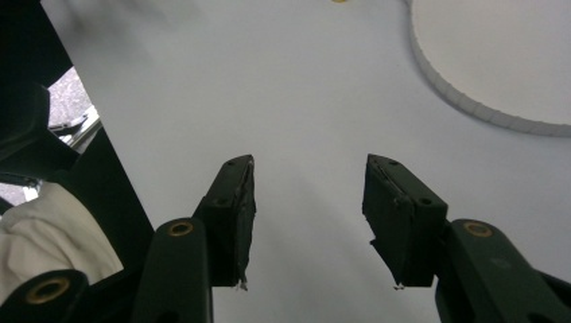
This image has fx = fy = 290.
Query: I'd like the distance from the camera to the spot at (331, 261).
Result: About 185 millimeters.
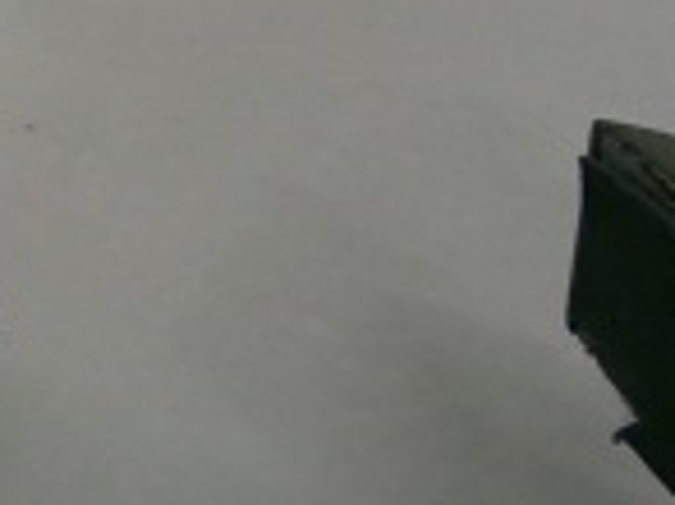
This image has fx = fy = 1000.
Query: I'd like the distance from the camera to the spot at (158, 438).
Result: About 129 millimeters.
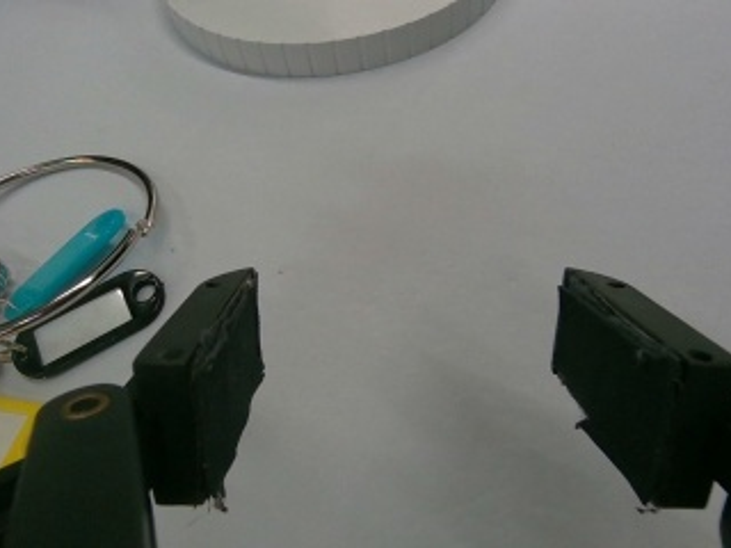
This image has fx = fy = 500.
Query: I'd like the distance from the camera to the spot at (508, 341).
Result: About 141 millimeters.
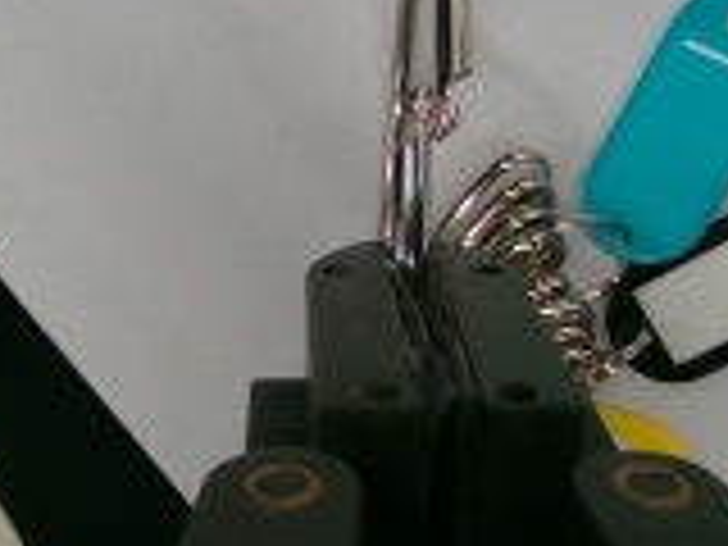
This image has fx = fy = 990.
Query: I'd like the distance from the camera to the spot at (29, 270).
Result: About 214 millimeters.
